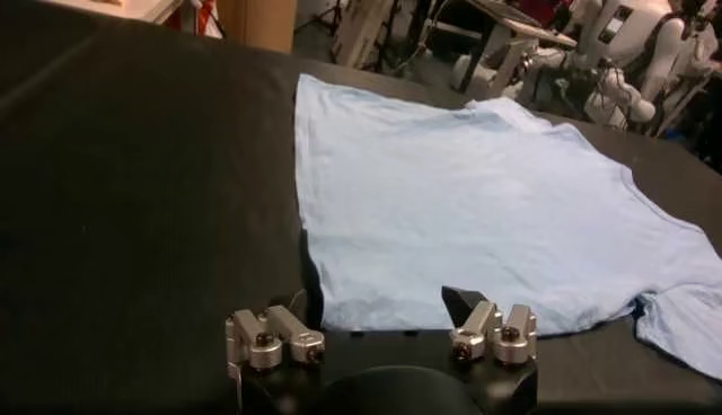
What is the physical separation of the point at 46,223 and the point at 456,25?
4.05 meters

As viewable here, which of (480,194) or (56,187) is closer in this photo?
(56,187)

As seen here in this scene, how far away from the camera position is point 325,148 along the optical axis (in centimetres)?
44.7

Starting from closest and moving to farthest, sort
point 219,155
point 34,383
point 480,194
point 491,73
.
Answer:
point 34,383 → point 219,155 → point 480,194 → point 491,73

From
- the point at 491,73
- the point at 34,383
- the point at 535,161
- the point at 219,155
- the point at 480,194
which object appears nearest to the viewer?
the point at 34,383

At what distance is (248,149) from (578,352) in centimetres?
37.6

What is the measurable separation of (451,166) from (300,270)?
27.3 centimetres

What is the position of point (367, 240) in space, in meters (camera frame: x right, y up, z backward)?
(0.005, -0.030, -0.350)

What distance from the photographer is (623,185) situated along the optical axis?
593 millimetres

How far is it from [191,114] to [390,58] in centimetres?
223.1

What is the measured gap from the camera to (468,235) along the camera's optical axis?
0.39 m

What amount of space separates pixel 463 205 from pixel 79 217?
0.37 metres

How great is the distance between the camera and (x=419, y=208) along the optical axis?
40.8cm

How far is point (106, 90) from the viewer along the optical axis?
42.2cm

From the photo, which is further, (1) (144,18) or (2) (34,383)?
(1) (144,18)

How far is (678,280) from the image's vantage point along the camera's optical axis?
1.437ft

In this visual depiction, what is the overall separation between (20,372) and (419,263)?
0.28 metres

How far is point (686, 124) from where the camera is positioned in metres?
2.97

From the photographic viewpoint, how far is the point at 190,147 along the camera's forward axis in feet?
1.27

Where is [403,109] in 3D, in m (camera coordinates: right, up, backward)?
(0.064, 0.152, -0.571)

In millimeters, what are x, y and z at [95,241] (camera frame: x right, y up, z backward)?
(-200, -25, -276)

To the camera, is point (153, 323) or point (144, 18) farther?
point (144, 18)

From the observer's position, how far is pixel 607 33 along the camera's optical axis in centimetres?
176.2
